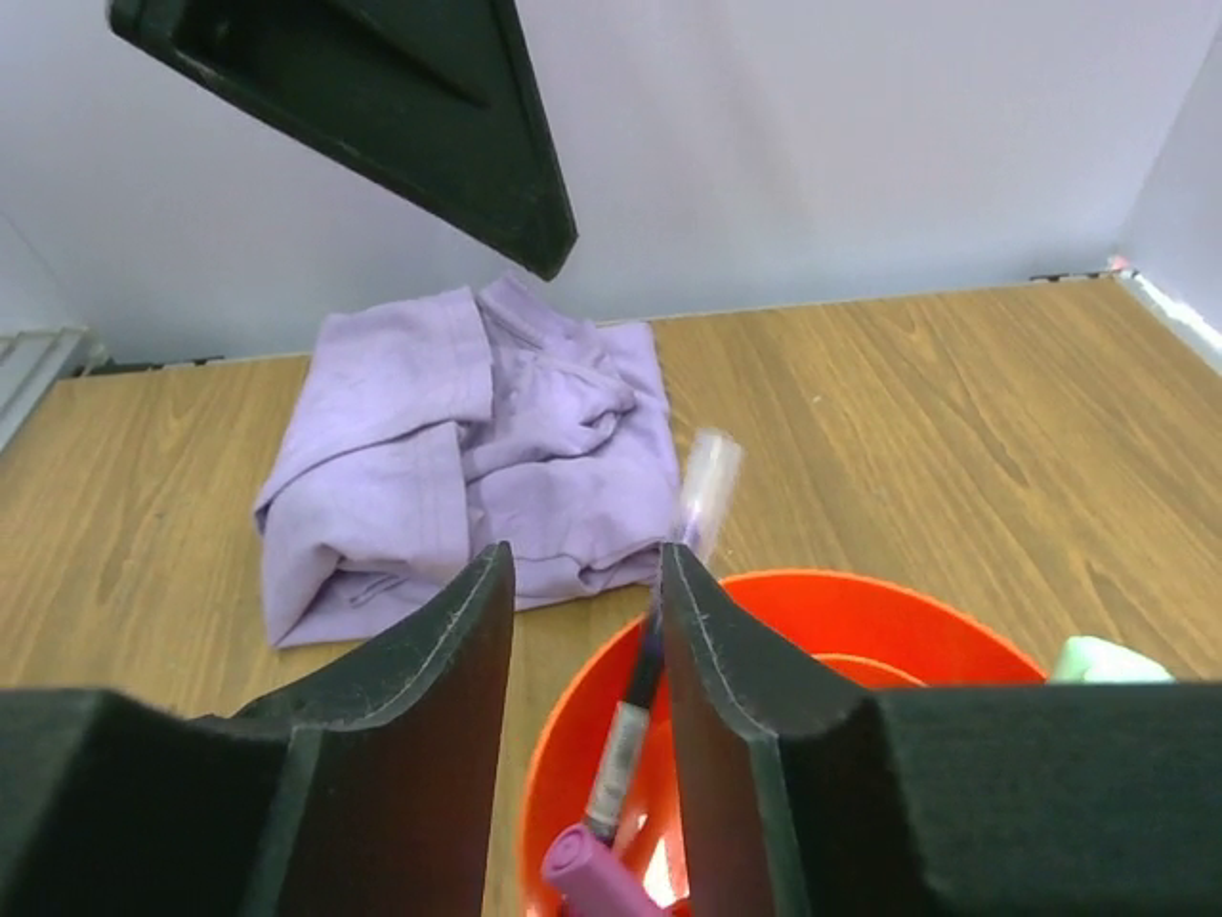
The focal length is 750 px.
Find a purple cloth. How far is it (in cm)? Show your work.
Pixel: (464, 421)
Opposite edges: (264, 488), (666, 416)
Size in the image = sqrt((666 - 264)**2 + (488 - 416)**2) = 408 px
Actual size ~ 20.2 cm
Distance = focal length * actual size / size in the image = 750 * 20.2 / 408 = 37.1 cm
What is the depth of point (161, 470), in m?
0.412
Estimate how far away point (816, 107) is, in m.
0.460
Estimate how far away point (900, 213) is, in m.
0.515
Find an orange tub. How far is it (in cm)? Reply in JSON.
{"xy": [884, 635], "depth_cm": 23.0}
